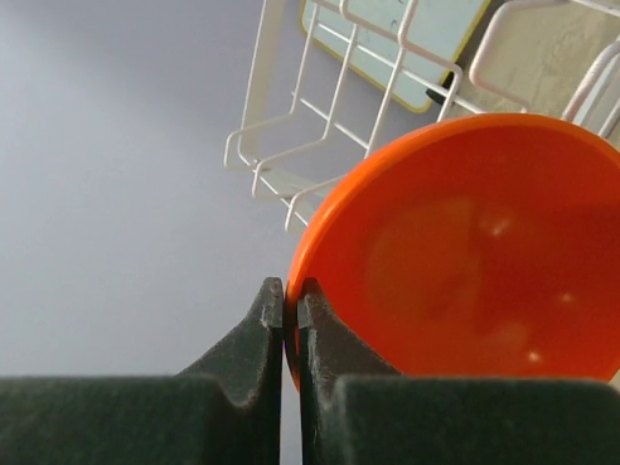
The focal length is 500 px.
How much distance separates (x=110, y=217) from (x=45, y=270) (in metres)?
0.11

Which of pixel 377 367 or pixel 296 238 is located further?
pixel 296 238

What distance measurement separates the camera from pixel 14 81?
64.7 cm

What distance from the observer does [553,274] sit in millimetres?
172

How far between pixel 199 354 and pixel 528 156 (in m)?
0.60

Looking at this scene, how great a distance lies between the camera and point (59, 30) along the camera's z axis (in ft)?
2.13

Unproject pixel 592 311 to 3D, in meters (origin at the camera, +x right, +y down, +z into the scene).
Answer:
(0.095, 0.027, 0.168)

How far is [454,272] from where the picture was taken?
0.18 meters

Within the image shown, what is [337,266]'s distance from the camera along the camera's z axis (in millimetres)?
159

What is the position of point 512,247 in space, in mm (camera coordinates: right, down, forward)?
(70, 5, 173)

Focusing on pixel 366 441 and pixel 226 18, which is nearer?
pixel 366 441

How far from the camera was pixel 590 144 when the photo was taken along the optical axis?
134 millimetres

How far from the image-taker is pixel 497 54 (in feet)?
1.58

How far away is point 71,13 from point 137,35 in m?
0.09

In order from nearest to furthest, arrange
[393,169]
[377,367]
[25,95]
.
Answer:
[377,367] < [393,169] < [25,95]

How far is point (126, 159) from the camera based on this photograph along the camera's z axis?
659 mm

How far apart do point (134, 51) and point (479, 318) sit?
24.53 inches

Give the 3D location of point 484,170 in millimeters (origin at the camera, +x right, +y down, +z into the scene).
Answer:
(53, -19, 152)

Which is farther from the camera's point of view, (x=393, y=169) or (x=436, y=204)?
(x=436, y=204)

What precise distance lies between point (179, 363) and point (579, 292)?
0.59 meters

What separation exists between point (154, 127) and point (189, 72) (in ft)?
0.29

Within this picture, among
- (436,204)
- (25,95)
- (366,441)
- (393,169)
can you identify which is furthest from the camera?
(25,95)

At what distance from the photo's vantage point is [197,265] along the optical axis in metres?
0.67
